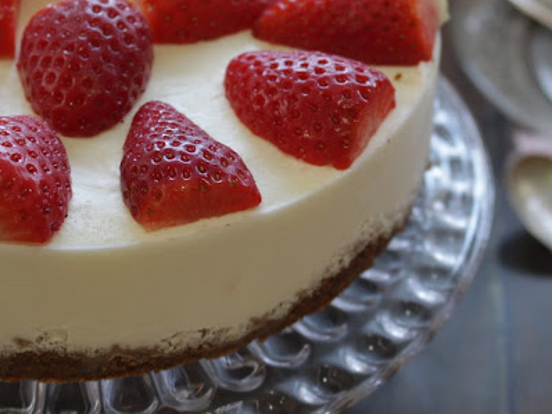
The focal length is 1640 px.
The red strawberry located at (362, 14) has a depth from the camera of 41.9 centimetres.
